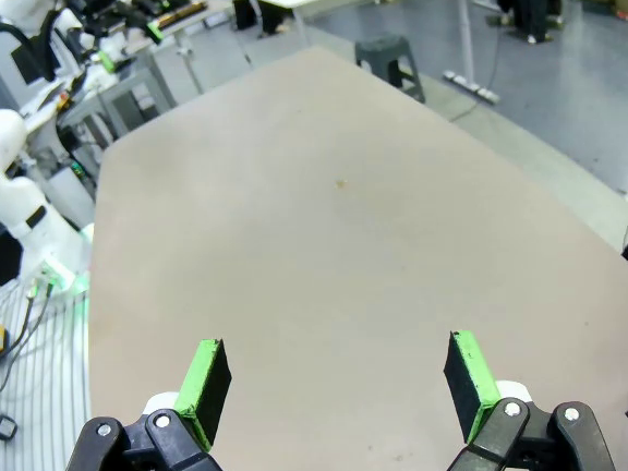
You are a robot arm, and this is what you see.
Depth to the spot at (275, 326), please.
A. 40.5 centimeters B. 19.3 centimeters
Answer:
A
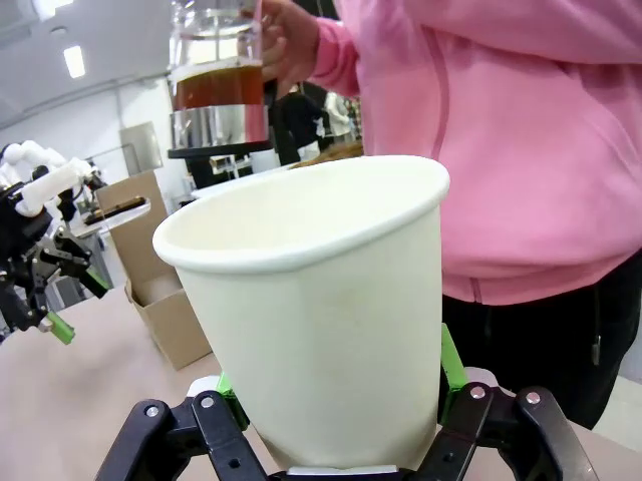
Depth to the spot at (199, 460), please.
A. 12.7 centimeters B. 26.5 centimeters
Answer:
B
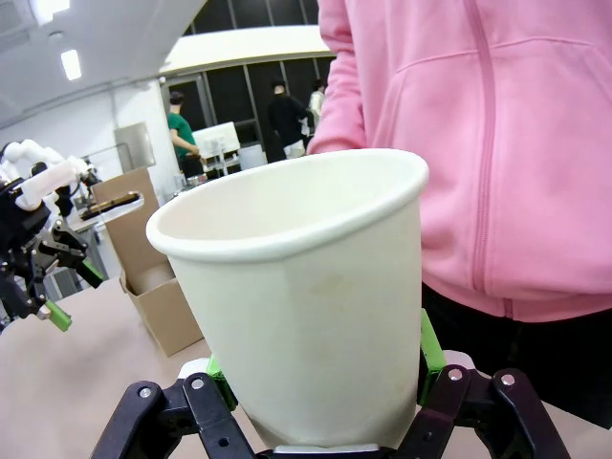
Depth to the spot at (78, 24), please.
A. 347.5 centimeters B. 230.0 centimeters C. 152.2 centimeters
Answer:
B
